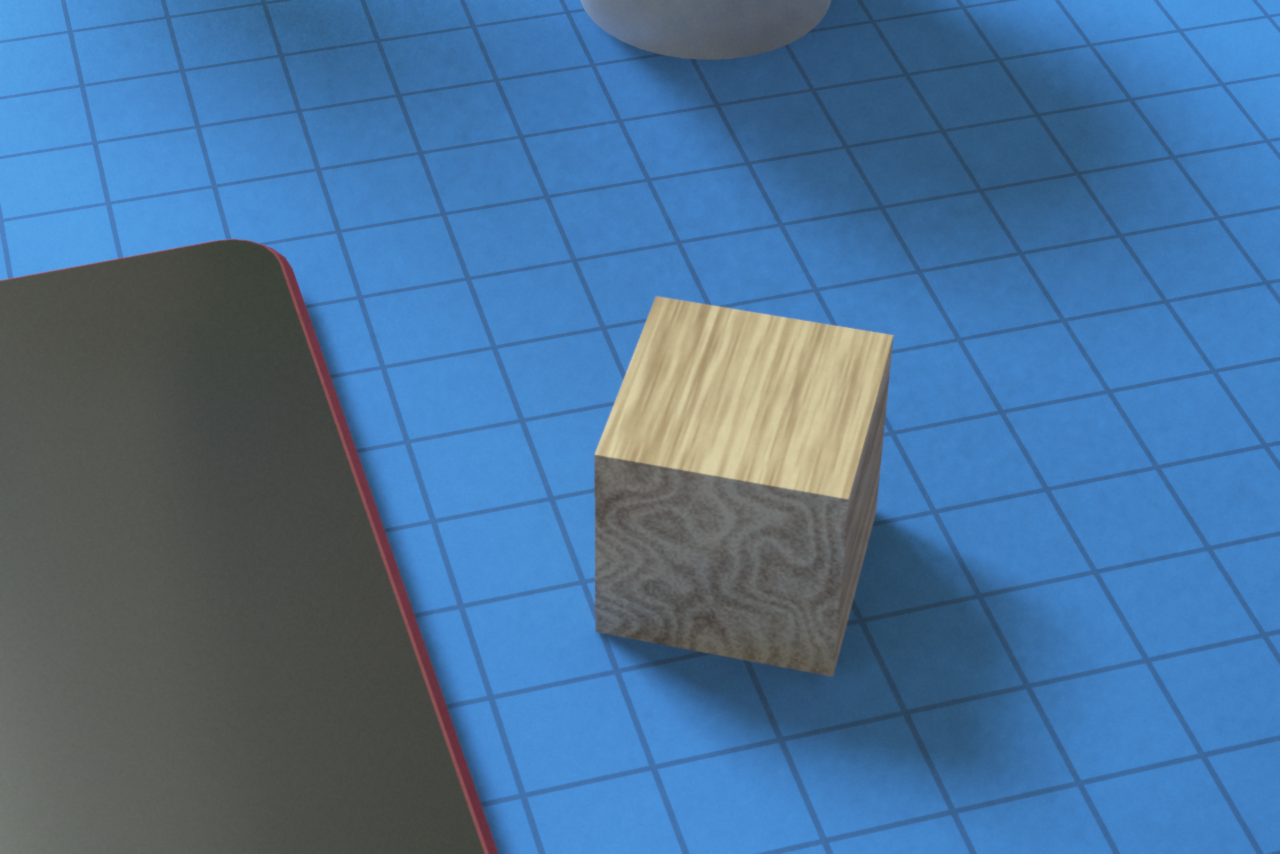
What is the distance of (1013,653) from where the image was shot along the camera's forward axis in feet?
1.209

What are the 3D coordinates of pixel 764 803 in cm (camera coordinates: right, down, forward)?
(1.7, 5.1, 34.8)

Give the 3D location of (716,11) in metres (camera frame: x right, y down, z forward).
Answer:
(0.014, -0.076, 0.470)

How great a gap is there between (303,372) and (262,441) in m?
0.017

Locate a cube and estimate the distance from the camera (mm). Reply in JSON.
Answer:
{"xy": [740, 484], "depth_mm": 345}

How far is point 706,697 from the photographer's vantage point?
0.362m

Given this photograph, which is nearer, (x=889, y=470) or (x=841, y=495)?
(x=841, y=495)

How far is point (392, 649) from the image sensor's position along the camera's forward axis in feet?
1.171

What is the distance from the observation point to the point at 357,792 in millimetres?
338

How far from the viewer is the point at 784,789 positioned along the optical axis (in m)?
0.350

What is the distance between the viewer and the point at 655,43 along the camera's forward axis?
47.9 cm

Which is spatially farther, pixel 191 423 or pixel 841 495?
pixel 191 423

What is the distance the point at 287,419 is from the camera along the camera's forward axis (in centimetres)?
39.2

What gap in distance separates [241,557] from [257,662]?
21 millimetres

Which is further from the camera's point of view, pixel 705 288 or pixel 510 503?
pixel 705 288

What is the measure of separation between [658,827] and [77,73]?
8.08 inches

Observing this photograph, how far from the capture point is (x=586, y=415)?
40.6 cm
